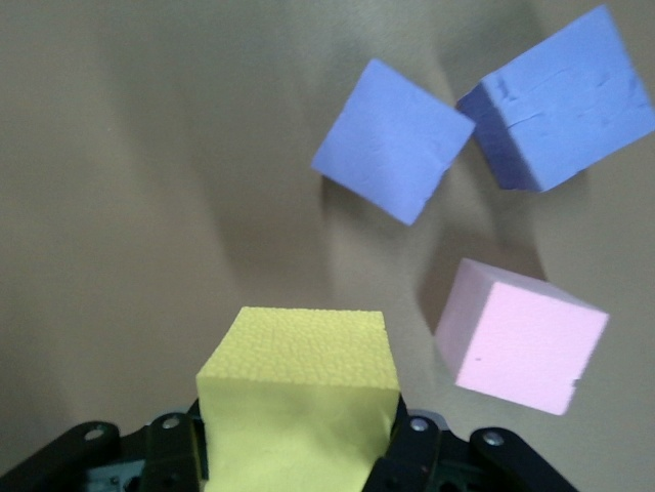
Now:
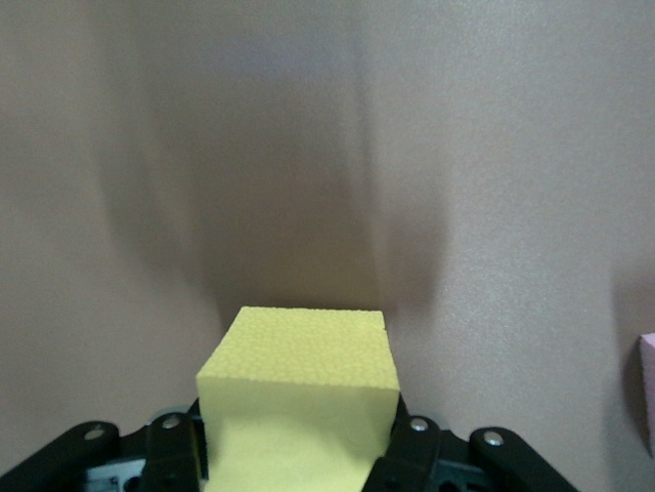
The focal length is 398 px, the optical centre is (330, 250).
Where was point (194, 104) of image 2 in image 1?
[57, 358]
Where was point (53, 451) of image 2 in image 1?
on the gripper
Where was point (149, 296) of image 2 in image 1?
hidden
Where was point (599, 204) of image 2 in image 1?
hidden
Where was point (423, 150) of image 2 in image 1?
[177, 367]
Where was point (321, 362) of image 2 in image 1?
moved
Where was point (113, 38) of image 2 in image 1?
[7, 332]
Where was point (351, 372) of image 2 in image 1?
moved
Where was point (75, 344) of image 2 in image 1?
out of view
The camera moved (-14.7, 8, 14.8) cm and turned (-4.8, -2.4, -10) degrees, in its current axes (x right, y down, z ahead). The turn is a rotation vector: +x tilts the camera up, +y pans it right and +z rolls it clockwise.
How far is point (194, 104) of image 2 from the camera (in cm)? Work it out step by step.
Match in image 1: (57, 358)
Lens distortion: small
With the camera's turn undone = (57, 358) rotated by (4.8, 2.4, 10) degrees = (73, 275)
Parallax in y = 275 - 104 = 171 px
Pixels from centre = 275 - 250 = 25 px
Depth = (focal length * move down - pixels from centre * move ahead) / parallax = (398 * 8 - 25 * 14.8) / 171 = (3184 - 370) / 171 = 2814 / 171 = 16.5 cm
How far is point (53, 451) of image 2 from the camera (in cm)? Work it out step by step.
Match in image 1: it moves with the camera, so can't triangulate
Estimated depth ≈ 9.8 cm
